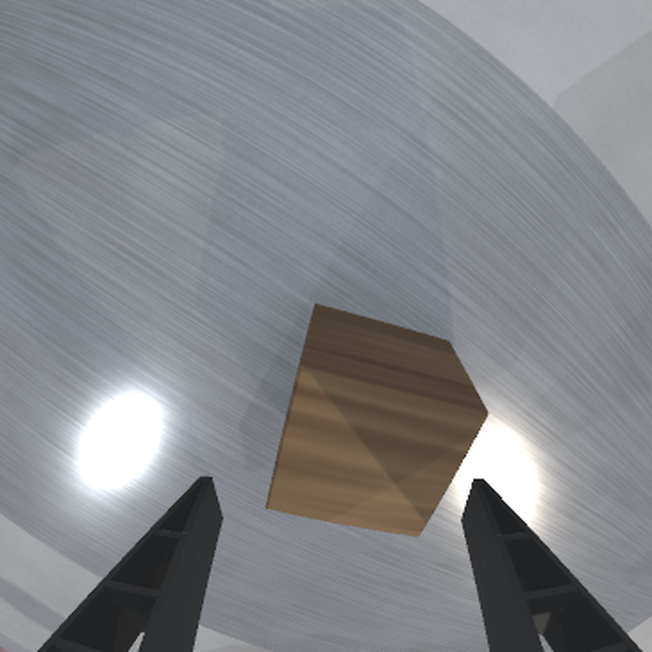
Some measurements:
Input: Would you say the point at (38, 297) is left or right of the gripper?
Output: left
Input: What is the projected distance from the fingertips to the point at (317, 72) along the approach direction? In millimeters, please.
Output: about 14 millimeters
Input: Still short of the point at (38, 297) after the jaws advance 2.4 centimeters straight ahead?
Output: nope
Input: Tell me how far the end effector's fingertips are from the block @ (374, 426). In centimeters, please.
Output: about 4.8 centimeters
